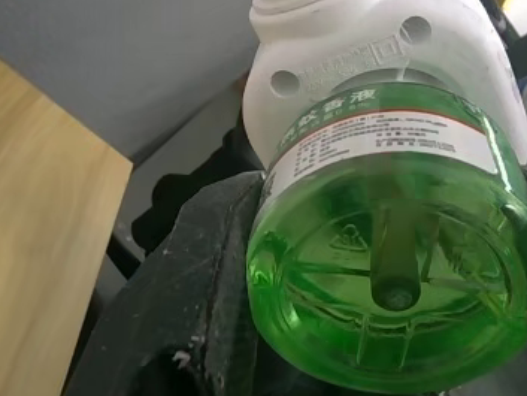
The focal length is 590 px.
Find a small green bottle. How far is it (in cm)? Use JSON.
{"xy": [397, 274], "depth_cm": 8.1}
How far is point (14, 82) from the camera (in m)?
0.486
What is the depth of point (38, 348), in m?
0.342
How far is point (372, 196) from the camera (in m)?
0.077
